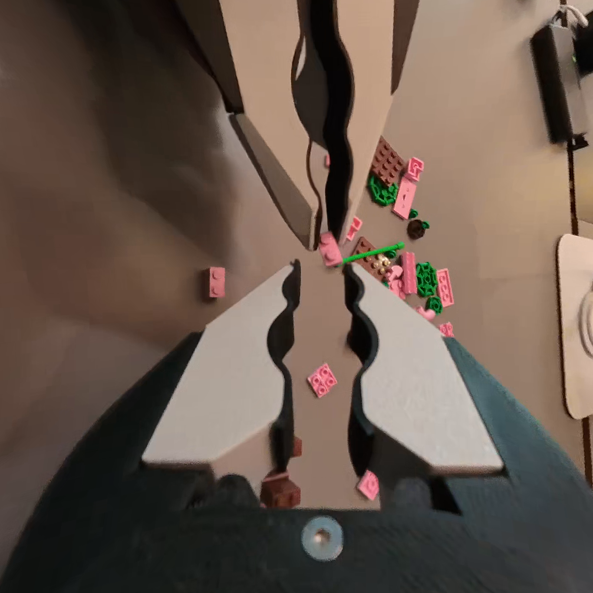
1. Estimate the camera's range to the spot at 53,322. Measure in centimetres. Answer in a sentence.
Looking through the camera, the spot at 53,322 is about 16.8cm away.
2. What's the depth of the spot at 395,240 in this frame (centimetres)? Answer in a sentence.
Along the camera's viewing axis, the spot at 395,240 is 27.3cm out.
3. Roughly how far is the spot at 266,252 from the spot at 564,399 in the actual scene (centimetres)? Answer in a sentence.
Measured in 3D, the distance from the spot at 266,252 to the spot at 564,399 is 40.4cm.
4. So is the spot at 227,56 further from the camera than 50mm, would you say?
yes
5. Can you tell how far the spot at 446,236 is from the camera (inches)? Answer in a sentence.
The depth of the spot at 446,236 is 12.0in.
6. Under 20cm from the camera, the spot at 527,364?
no
